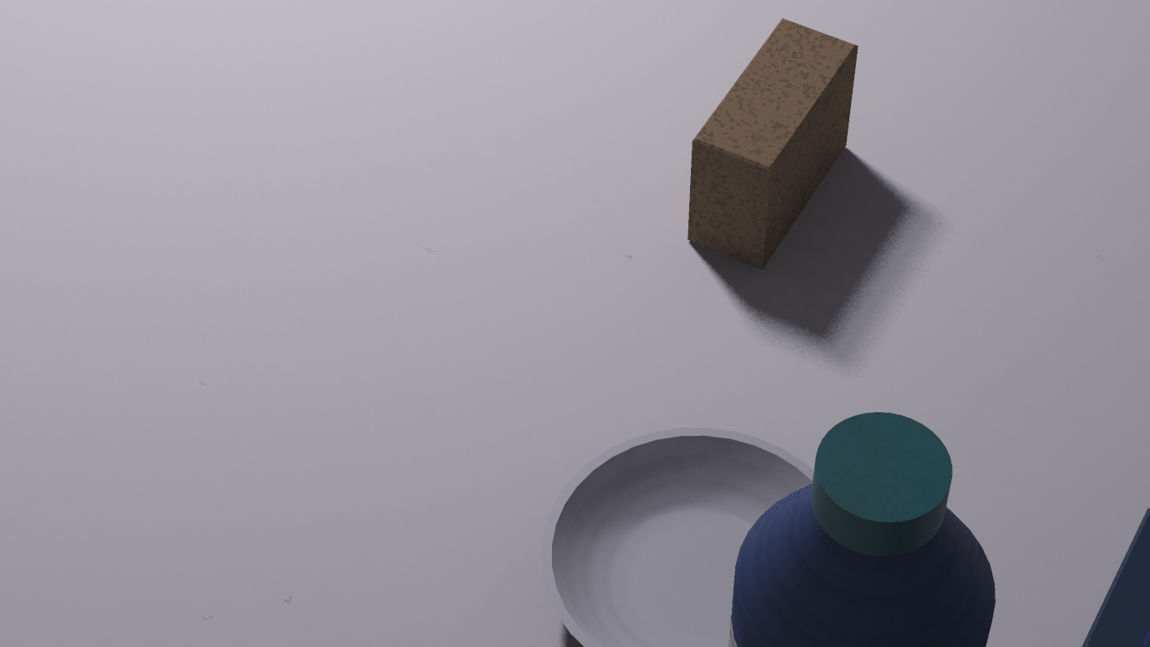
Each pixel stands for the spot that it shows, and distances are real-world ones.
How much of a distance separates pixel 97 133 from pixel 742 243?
0.739ft

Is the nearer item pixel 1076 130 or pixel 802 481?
pixel 802 481

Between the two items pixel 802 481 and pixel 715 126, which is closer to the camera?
pixel 802 481

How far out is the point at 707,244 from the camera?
75.0cm

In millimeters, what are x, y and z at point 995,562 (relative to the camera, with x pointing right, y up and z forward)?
(123, -70, 673)

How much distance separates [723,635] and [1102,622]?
0.744 feet

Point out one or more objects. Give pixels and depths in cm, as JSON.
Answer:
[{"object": "bowl", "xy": [660, 535], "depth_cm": 67.5}]

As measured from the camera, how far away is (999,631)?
0.658 m

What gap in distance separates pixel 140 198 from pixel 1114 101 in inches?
13.12

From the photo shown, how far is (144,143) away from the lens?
785 mm

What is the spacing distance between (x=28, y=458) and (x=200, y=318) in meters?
0.072

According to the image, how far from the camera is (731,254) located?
2.452 feet

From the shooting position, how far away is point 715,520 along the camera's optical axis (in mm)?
678

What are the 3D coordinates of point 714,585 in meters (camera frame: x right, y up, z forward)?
(0.040, -0.075, 0.664)

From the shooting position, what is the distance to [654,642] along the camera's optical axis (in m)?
0.651

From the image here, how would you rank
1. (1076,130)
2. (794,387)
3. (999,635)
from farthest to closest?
(1076,130) → (794,387) → (999,635)

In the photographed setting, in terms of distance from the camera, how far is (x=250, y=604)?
665mm

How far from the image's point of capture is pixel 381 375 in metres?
0.719
